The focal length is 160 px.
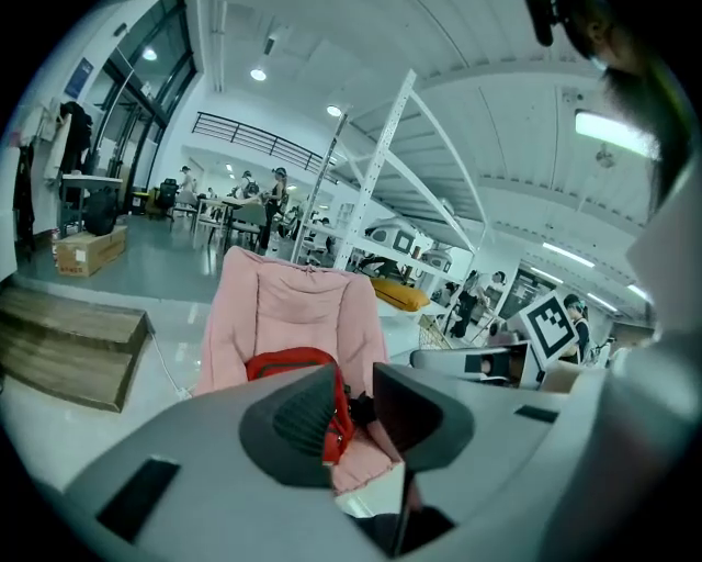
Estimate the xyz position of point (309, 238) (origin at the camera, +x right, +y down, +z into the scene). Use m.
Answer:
(-0.804, -0.813, 3.034)

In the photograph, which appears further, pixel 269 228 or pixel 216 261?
pixel 269 228

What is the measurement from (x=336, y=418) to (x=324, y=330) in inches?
13.54

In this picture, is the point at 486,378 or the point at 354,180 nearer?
the point at 486,378

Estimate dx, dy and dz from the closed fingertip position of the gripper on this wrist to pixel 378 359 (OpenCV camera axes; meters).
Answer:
(0.095, 0.247, 0.487)

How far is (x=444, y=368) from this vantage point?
14.4cm

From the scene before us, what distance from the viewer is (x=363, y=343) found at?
64.7 centimetres

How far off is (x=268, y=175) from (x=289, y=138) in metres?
1.470

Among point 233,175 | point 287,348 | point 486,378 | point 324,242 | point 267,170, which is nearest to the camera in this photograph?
point 486,378

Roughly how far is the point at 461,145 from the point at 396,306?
239.0 cm

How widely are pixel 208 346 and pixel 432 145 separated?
154.8 cm

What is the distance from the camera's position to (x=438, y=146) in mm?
870

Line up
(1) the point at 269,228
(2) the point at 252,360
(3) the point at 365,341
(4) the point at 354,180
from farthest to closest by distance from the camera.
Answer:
(1) the point at 269,228 > (4) the point at 354,180 > (3) the point at 365,341 > (2) the point at 252,360

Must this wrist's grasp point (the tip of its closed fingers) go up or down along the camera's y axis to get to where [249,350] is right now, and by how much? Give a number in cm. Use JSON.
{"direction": "down", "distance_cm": 17.6}

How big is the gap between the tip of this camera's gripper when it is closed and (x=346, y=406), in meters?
0.437

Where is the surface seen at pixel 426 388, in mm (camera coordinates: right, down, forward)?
(36, 53, 70)

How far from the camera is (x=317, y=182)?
1.027 m

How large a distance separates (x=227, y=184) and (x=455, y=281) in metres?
6.343

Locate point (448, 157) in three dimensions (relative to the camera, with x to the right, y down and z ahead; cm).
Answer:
(69.3, -89.9, 93.3)

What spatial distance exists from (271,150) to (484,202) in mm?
6278

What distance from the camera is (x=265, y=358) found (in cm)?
47.2

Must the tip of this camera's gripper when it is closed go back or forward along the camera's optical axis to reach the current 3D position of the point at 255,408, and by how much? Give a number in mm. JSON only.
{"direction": "back", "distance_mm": 58}

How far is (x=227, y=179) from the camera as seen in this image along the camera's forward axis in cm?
396.5

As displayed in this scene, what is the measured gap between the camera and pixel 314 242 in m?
2.971

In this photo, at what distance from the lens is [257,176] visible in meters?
4.441

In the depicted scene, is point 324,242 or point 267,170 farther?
point 267,170

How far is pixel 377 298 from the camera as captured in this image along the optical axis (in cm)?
128.0
